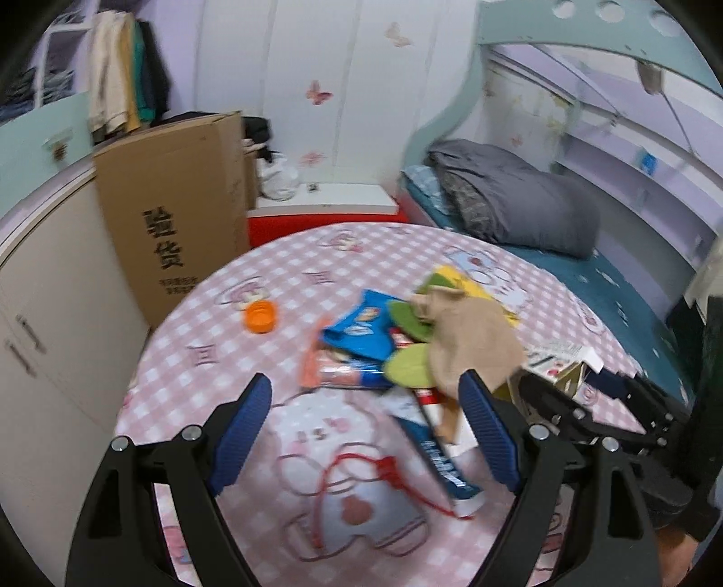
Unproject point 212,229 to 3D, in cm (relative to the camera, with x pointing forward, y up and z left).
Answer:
(71.6, 21.3, 44.5)

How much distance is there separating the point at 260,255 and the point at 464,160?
1.146 m

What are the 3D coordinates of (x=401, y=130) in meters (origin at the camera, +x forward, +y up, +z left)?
(1.247, 0.896, -0.201)

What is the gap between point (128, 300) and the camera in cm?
75.5

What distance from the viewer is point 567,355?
6.12 inches

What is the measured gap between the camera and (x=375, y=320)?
23.0 cm

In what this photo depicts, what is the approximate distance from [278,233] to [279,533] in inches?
46.53

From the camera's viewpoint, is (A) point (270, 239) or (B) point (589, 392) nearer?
(B) point (589, 392)

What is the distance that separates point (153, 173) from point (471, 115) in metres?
1.523

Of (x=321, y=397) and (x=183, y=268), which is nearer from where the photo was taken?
(x=321, y=397)

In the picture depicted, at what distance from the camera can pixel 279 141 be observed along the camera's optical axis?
45.95 inches

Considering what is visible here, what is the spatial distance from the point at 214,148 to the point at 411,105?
106.1 centimetres

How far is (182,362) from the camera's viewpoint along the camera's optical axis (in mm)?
189

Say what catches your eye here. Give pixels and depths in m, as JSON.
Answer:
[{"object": "orange cap", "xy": [260, 316], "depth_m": 0.225}]

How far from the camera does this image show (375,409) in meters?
0.187

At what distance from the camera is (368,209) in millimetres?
1214

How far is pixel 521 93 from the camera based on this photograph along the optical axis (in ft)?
3.626
